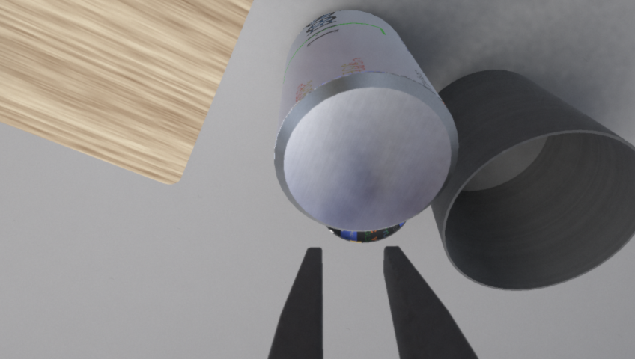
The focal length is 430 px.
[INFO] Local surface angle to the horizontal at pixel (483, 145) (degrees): 87
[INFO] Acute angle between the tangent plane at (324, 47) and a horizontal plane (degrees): 90
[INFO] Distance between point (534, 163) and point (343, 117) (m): 0.193
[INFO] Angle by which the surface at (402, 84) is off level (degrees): 45
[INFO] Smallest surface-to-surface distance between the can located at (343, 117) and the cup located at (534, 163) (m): 0.015
